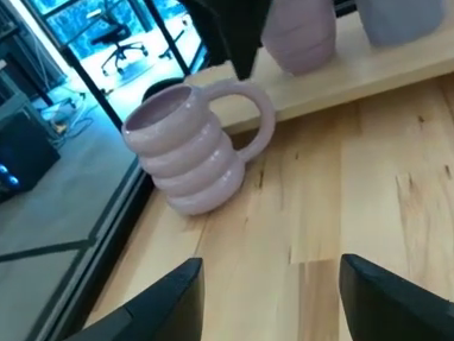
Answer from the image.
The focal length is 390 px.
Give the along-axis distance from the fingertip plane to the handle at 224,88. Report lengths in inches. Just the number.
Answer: 10.6
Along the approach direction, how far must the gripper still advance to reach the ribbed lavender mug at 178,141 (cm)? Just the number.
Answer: 23.2
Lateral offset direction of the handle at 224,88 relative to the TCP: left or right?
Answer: left
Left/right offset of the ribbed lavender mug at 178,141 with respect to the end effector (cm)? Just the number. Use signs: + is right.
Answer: -5.9
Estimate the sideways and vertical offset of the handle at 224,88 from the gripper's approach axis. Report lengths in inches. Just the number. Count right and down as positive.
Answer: -0.8, -1.4
